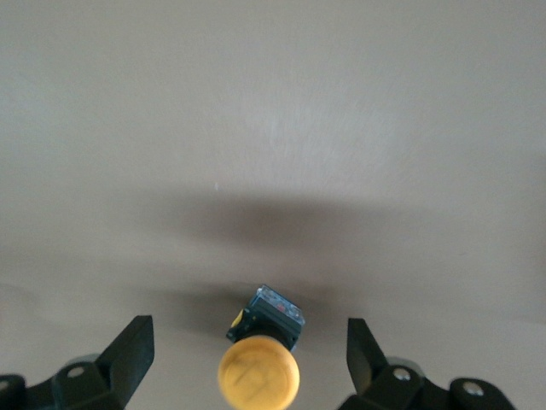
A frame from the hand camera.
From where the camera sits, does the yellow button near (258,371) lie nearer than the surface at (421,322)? yes
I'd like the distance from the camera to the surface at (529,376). 225 millimetres
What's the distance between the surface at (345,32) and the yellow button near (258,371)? 204 millimetres
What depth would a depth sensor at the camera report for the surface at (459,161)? 214 millimetres
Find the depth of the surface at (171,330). 237 millimetres
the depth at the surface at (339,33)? 210 millimetres
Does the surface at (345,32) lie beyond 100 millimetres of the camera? yes
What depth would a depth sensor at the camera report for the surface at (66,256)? 236 millimetres
